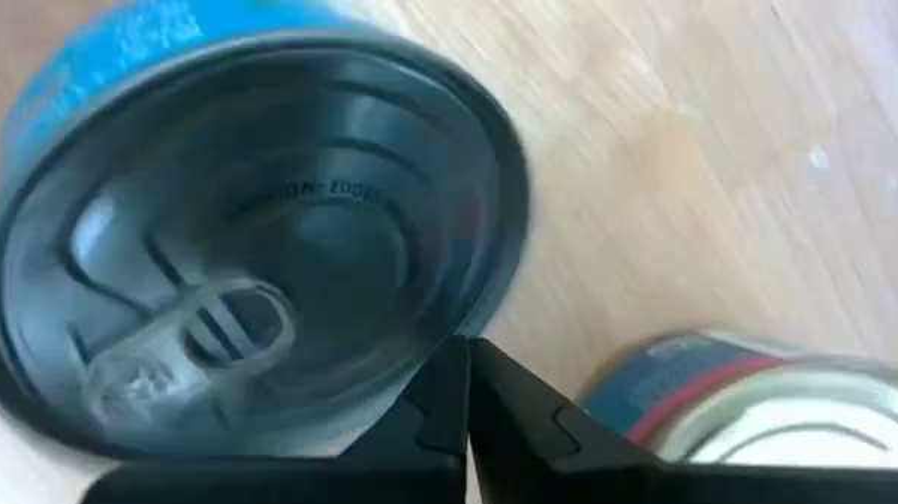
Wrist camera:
The end effector points straight at the blue tilted tin at (x=246, y=254) after shifting 5.7 cm to the left and 1.6 cm up.
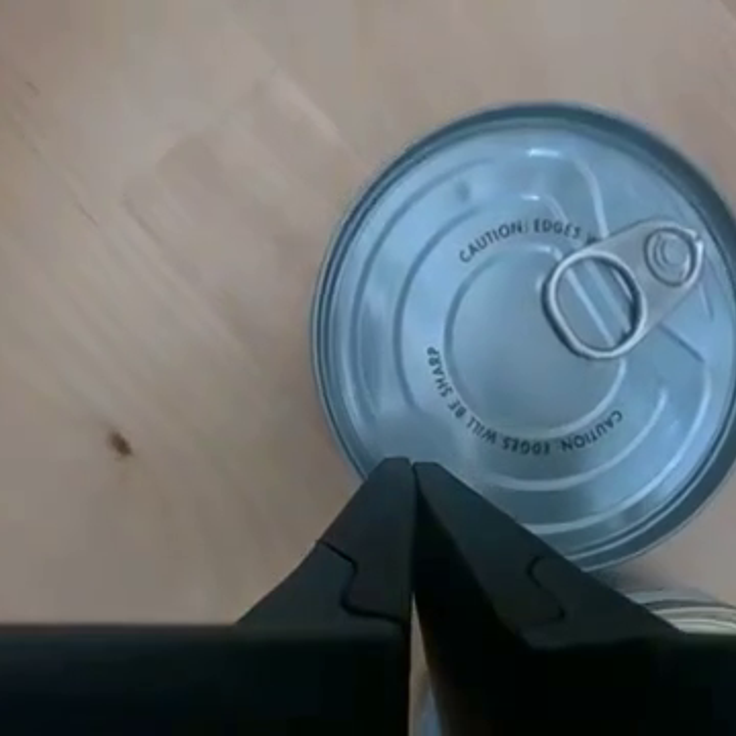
The end effector points straight at the silver pull-tab tin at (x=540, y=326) after shifting 3.1 cm to the right and 1.3 cm up.
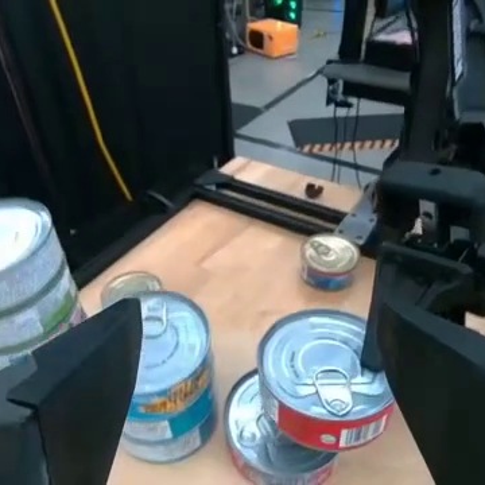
The end effector points straight at the red-labelled tin at (x=326, y=384) after shifting 5.6 cm to the right and 10.8 cm down.
